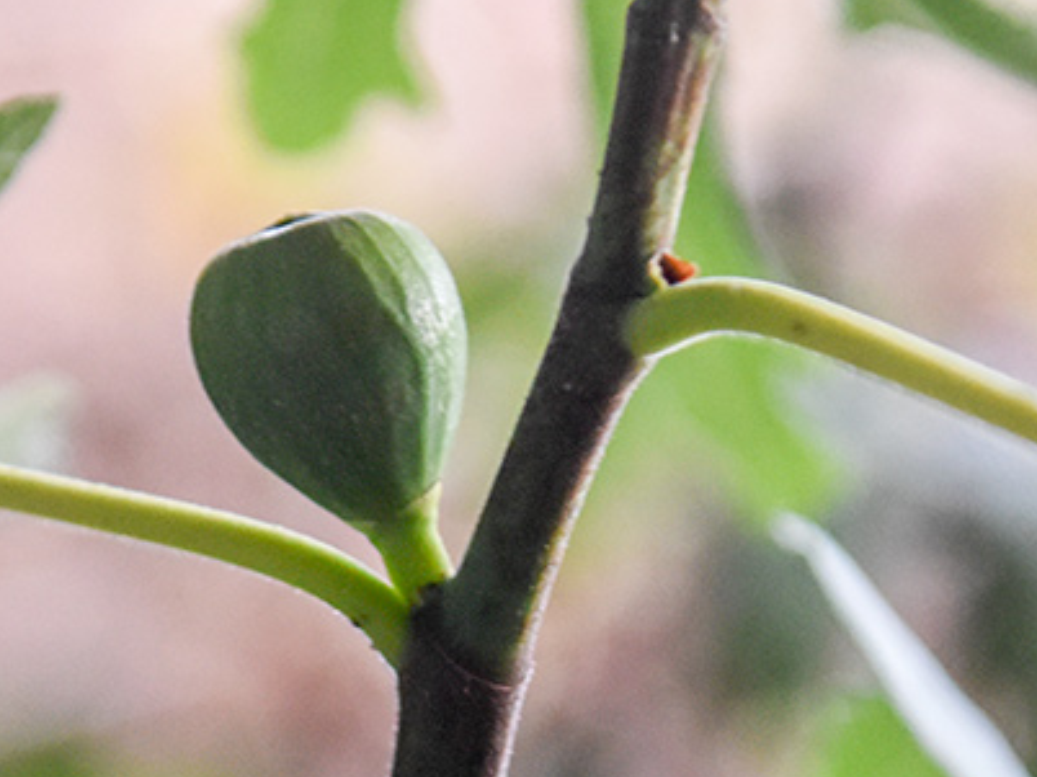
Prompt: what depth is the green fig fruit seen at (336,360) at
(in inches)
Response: 9.9 in

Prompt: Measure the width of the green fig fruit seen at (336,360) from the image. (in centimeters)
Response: 2.2 cm

